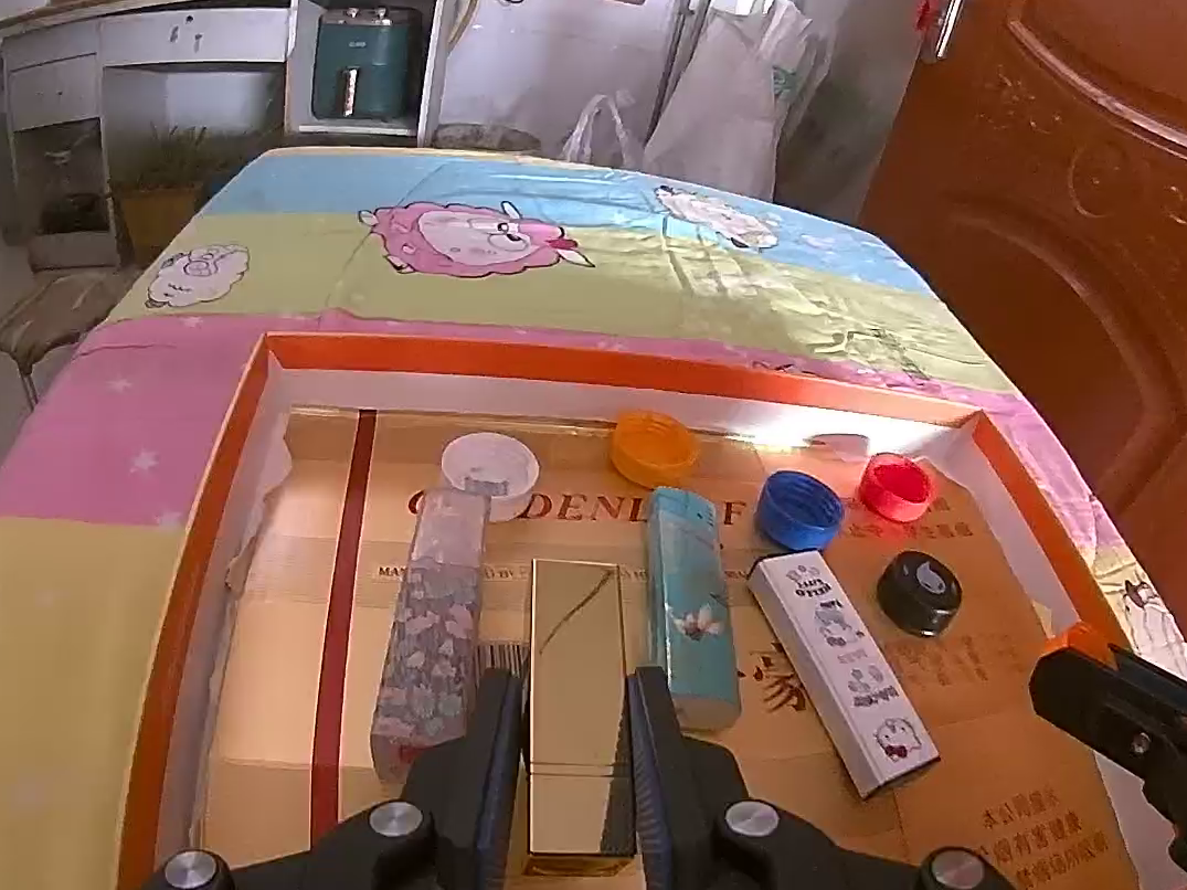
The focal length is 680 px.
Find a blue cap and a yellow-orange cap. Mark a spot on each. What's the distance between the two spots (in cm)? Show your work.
Blue cap: pixel (798, 510), depth ≈ 22.0 cm
Yellow-orange cap: pixel (652, 446), depth ≈ 23.4 cm
Offset in the image plane ≈ 5.3 cm
Depth offset = 23.4 - 22.0 = 1.4 cm
Total distance = √(offset in the image plane² + depth offset²) = √(5.3² + 1.4²) = 5.5 cm
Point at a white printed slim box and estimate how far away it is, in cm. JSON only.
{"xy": [843, 676], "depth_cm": 17.2}
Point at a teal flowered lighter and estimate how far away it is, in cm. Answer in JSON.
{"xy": [690, 610], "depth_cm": 17.7}
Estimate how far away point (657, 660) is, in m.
0.17
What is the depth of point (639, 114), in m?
1.69
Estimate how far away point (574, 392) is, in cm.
23.9
